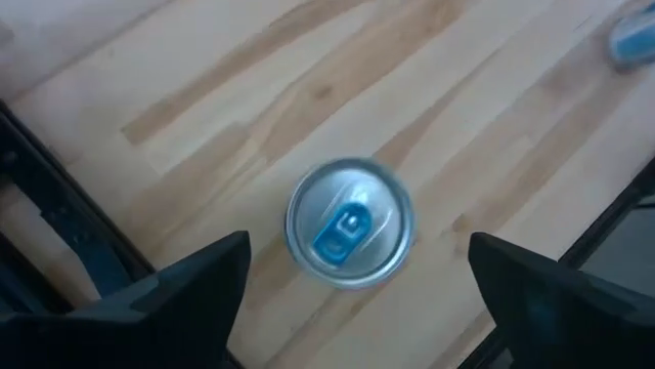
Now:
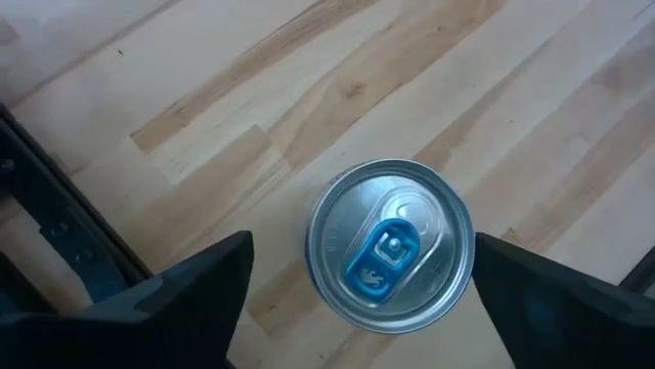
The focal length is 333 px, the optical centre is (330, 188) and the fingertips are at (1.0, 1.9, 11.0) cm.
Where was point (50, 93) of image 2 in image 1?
[46, 91]
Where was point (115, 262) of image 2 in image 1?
[110, 244]
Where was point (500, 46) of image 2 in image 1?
[456, 53]
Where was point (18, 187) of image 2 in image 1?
[19, 175]
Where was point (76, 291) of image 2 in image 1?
[74, 270]
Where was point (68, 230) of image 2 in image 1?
[66, 213]
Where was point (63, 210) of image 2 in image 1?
[63, 198]
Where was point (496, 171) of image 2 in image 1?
[450, 166]
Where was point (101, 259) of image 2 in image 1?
[98, 241]
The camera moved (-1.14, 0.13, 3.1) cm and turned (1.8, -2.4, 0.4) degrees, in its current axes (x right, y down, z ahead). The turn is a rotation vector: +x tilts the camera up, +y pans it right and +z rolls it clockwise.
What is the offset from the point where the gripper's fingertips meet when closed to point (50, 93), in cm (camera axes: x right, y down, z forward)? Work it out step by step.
In image 1: (46, 91)
Lens distortion: small
Without the rotation = (46, 91) rotated by (-1.8, 2.4, -0.4) degrees = (71, 107)
Shift in x = 71 - 50 = 21 px
Pixels from centre = 71 - 330 = -259 px
Depth = (focal length * move right - pixels from centre * move ahead) / shift = (333 * (-1.14) - (-259) * 3.1) / 21 = (-379.62 - (-802.9)) / 21 = 423.28 / 21 = 20.2 cm
Right of the camera ≈ -17.2 cm
Down from the camera ≈ -5.8 cm
Offset = (right, down, depth) - fingertips = (-17.2, -5.8, 20.2) - (1.0, 1.9, 11.0) = (-18.2, -7.7, 9.2) cm
Is that point where the fingertips would close? no
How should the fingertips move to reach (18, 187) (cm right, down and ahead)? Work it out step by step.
In image 1: (19, 175)
Lens distortion: small
Without the rotation = (19, 175) rotated by (-1.8, 2.4, -0.4) degrees = (44, 188)
Shift in x = 44 - 18 = 26 px
Pixels from centre = 44 - 330 = -286 px
Depth = (focal length * move right - pixels from centre * move ahead) / shift = (333 * (-1.14) - (-286) * 3.1) / 26 = (-379.62 - (-886.6)) / 26 = 506.98 / 26 = 19.5 cm
Right of the camera ≈ -18.5 cm
Down from the camera ≈ -0.1 cm
Offset = (right, down, depth) - fingertips = (-18.5, -0.1, 19.5) - (1.0, 1.9, 11.0) = (-19.5, -2.0, 8.5) cm
Is that point where the fingertips would close? no
